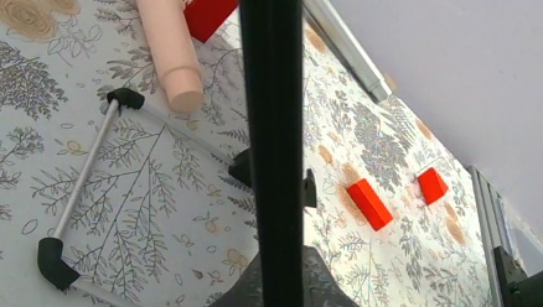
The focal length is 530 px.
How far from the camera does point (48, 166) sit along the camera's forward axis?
285mm

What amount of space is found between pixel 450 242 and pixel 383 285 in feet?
0.687

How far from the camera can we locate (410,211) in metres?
0.594

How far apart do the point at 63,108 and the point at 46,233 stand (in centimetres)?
8.8

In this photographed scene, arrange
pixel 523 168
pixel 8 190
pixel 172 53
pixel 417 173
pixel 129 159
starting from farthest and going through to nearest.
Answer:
pixel 523 168 > pixel 417 173 > pixel 172 53 > pixel 129 159 > pixel 8 190

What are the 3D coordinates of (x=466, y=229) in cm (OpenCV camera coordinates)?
(26.1, 10.2, 69.4)

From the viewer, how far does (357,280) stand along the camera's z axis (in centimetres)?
42.8

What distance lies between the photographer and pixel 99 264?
269 mm

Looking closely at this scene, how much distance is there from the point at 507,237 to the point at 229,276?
1.991 ft

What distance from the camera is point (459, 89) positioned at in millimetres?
836

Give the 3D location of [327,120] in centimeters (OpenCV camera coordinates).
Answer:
(6.2, -3.5, 58.4)

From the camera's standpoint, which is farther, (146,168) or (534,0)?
(534,0)

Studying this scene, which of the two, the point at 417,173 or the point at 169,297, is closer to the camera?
the point at 169,297

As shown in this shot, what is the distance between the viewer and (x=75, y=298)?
0.812 feet

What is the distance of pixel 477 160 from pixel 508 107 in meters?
0.105

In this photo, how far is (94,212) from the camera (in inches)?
11.29

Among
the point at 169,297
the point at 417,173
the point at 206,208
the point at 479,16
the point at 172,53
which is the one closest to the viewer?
the point at 169,297

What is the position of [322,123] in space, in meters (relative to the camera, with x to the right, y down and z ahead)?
(0.055, -0.031, 0.568)

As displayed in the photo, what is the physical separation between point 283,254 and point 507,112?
2.836ft

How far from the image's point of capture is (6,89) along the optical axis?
0.297 metres

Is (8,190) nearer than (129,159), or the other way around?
(8,190)

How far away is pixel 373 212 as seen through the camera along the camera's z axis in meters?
0.504

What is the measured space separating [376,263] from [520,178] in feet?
1.783
